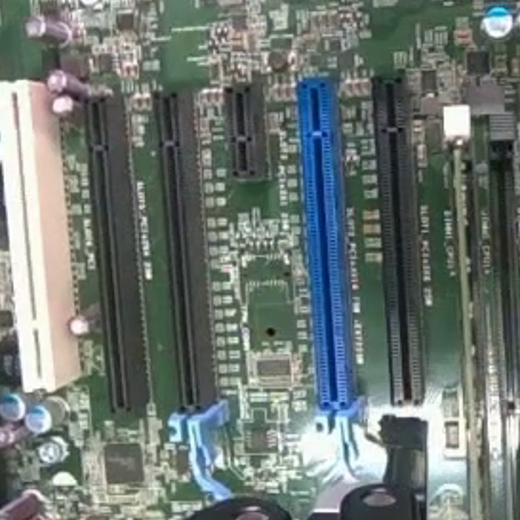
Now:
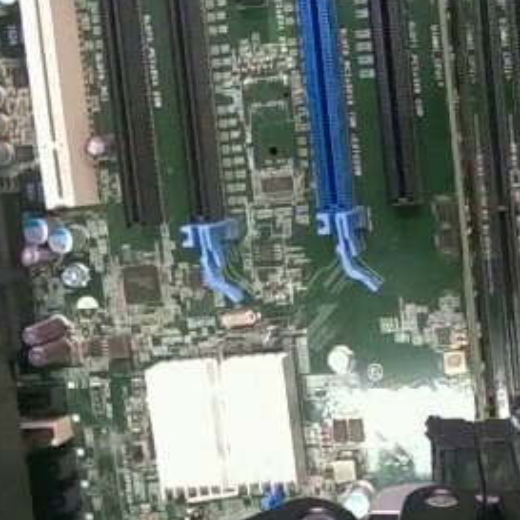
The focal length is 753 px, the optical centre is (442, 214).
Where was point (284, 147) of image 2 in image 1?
[282, 329]
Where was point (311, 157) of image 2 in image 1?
[310, 341]
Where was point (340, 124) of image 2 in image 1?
[343, 311]
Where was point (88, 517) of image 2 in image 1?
out of view
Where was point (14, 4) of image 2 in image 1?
out of view
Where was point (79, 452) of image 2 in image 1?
out of view
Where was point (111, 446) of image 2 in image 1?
out of view
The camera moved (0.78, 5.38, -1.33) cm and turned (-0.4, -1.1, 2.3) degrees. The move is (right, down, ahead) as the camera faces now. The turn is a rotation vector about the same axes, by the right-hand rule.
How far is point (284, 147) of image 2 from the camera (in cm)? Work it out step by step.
Match in image 1: (282, 329)
Lens distortion: small
Corrected for the turn = (282, 329) rotated by (0.4, 1.1, -2.3) degrees = (302, 329)
Shift in y = 329 − 147 = 182 px
Pixels from centre = 329 − 214 = 115 px
Depth = (focal length × move down − pixels from centre × move ahead) ÷ shift = (753 × 5.38 − 115 × (-1.33)) ÷ 182 = (4051.14 − (-152.95)) ÷ 182 = 4204.09 ÷ 182 = 23.1 cm
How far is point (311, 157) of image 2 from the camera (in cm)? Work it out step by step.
Match in image 1: (310, 341)
Lens distortion: small
Corrected for the turn = (310, 341) rotated by (0.4, 1.1, -2.3) degrees = (330, 340)
Shift in y = 340 − 157 = 183 px
Pixels from centre = 340 − 214 = 126 px
Depth = (focal length × move down − pixels from centre × move ahead) ÷ shift = (753 × 5.38 − 126 × (-1.33)) ÷ 183 = (4051.14 − (-167.58)) ÷ 183 = 4218.72 ÷ 183 = 23.1 cm
